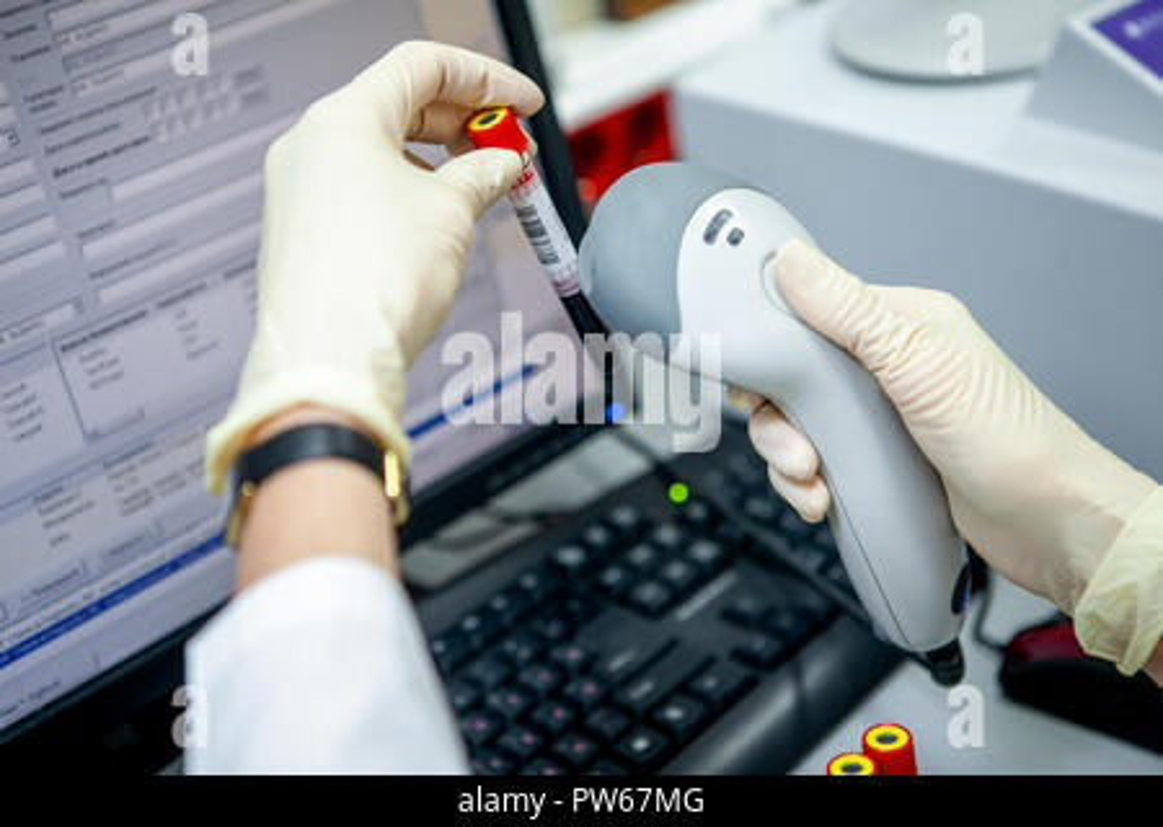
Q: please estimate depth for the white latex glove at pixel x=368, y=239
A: Looks like 58.1 cm.
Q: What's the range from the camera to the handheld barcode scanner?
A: It's about 62.0 cm away.
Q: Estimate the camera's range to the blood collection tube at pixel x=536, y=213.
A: Approximately 65.7 cm.
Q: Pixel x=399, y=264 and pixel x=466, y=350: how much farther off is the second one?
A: 17.5 cm.
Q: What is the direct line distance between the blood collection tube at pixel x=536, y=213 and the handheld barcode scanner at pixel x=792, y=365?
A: About 11.0 cm.
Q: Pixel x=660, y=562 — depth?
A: 78.5 cm.
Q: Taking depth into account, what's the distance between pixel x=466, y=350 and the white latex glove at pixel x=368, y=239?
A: About 17.7 cm.
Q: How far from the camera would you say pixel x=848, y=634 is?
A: That's 73.8 cm.
